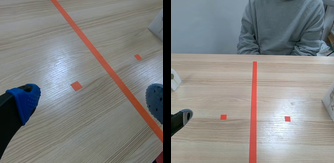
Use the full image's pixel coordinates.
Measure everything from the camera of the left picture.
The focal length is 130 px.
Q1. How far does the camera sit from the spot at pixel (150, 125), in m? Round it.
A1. About 0.29 m from the camera.

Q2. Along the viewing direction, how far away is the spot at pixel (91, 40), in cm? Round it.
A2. 38 cm from the camera.

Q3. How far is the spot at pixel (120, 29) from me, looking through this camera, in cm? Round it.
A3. 43 cm or so.

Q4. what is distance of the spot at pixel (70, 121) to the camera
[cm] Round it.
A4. Looks like 26 cm.

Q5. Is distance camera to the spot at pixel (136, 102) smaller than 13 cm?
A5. No.

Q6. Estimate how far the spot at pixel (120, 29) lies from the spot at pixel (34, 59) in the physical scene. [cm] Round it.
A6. 29 cm

